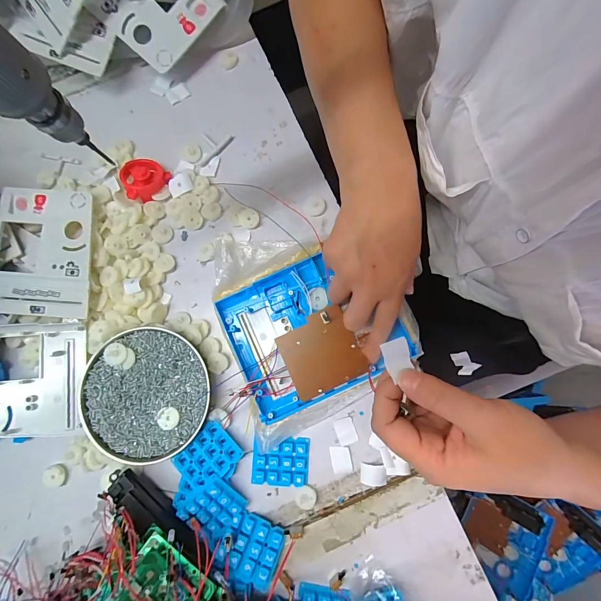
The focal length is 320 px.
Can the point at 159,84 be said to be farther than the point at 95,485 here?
Yes

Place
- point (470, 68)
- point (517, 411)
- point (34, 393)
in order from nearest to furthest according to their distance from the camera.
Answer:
point (517, 411), point (470, 68), point (34, 393)

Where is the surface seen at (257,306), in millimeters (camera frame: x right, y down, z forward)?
(-45, 6, 335)

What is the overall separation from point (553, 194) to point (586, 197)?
0.02 m

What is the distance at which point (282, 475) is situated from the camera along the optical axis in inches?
13.21

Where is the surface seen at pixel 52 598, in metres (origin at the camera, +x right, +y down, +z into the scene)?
(-0.212, 0.256, 0.277)

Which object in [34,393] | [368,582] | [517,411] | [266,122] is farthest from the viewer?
[266,122]

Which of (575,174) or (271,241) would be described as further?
(271,241)

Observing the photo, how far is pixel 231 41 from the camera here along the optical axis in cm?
41.0

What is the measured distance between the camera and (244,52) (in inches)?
16.21

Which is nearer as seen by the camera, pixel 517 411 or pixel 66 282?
pixel 517 411

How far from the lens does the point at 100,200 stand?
378mm

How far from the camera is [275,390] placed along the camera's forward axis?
321mm

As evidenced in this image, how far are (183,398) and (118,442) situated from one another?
77mm

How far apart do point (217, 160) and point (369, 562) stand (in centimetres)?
46.5

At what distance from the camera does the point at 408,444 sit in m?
0.21

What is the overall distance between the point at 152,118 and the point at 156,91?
0.04 meters

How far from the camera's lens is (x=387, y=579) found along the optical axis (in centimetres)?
30.9

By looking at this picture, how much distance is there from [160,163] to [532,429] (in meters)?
0.44

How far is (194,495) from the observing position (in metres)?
0.32

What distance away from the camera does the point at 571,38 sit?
18.2 cm

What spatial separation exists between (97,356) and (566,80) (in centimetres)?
44.9

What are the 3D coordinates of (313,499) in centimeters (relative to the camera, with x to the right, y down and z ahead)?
(1.4, 20.7, 33.6)
